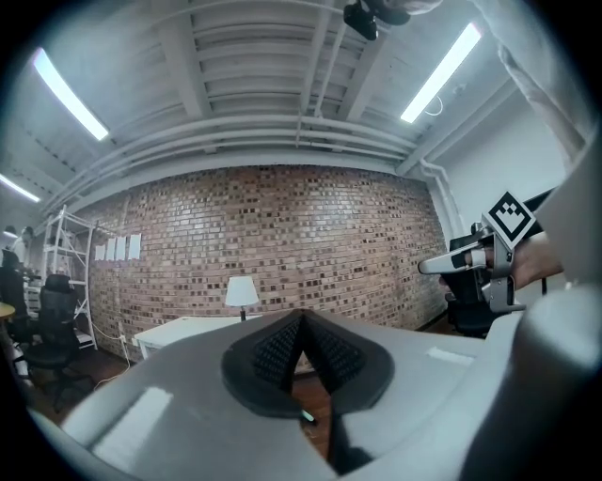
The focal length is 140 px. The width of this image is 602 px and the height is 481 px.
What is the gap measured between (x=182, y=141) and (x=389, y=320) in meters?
3.087

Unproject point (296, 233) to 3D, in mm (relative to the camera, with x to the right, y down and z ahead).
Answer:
(-34, -66, 1428)

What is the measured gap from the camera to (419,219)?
1811mm

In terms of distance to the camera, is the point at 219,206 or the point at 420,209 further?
the point at 420,209

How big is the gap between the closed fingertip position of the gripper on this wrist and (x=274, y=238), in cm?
129.9

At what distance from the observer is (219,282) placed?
3.918 feet

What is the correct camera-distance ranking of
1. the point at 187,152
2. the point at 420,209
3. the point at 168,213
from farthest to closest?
the point at 420,209 > the point at 187,152 > the point at 168,213

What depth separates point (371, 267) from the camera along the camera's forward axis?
4.853 ft

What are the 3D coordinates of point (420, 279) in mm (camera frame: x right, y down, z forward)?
(1662, 546, 1567)

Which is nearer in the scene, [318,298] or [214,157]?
[318,298]

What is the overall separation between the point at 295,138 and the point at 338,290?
1.808 m

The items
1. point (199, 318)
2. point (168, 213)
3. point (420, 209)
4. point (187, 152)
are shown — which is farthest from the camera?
point (420, 209)

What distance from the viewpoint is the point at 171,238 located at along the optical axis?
1.193 metres

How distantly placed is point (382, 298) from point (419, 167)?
2.231 metres

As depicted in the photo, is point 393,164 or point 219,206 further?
point 393,164

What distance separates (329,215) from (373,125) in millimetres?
1580

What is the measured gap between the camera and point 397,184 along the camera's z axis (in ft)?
6.214

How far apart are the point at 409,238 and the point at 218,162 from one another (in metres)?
2.704

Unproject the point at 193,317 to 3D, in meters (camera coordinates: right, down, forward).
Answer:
(-1.017, 0.738, 1.064)

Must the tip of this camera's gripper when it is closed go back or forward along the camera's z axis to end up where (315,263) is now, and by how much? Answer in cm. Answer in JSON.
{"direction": "forward", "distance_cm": 127.7}

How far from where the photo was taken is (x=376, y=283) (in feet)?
4.740

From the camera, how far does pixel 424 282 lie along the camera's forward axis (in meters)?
1.568

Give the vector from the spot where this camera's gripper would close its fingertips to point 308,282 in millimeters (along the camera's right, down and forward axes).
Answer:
(68, 356, 1221)

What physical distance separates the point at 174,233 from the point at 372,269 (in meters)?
2.200

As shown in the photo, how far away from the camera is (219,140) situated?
4.354 feet

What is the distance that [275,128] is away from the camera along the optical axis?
4.990ft

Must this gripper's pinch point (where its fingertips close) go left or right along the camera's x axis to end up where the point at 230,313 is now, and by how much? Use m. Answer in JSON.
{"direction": "left", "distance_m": 0.644}
